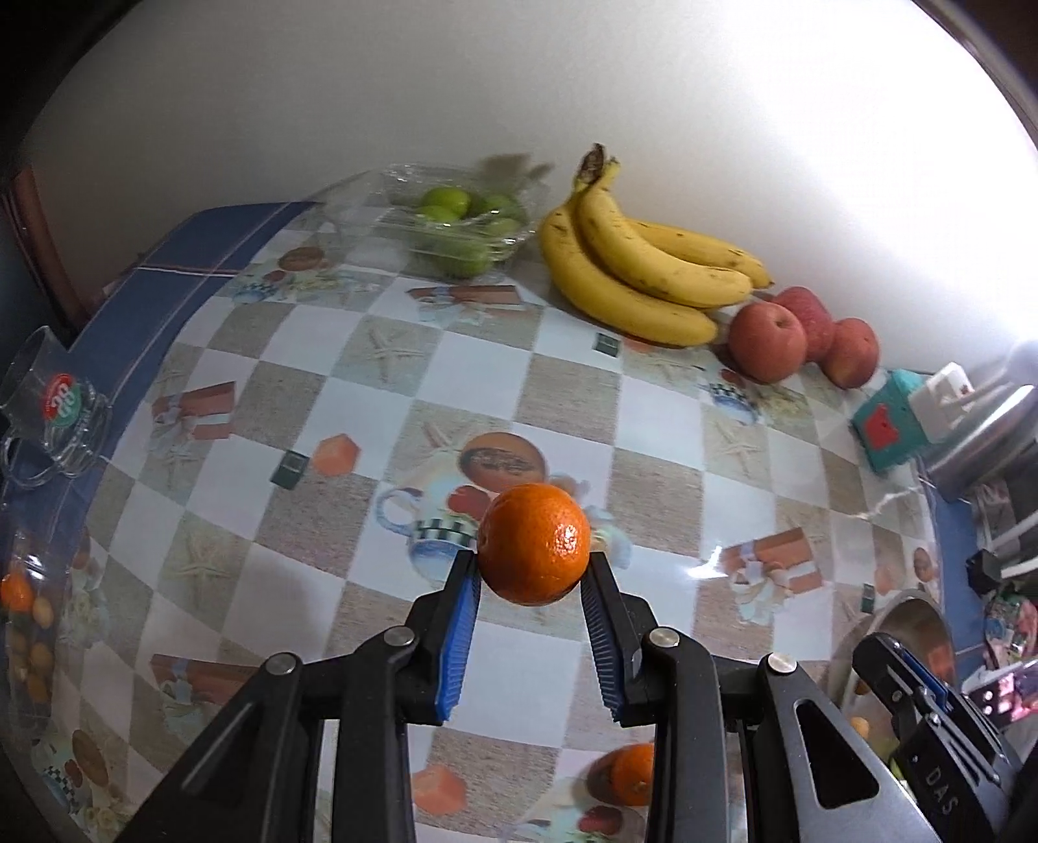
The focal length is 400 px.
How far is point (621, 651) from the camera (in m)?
0.071
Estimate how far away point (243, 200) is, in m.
0.366
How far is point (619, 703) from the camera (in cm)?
6.3
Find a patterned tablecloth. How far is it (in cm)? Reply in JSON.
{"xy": [455, 364], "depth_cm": 26.8}
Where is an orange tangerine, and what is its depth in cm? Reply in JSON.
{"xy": [534, 543], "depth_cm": 10.1}
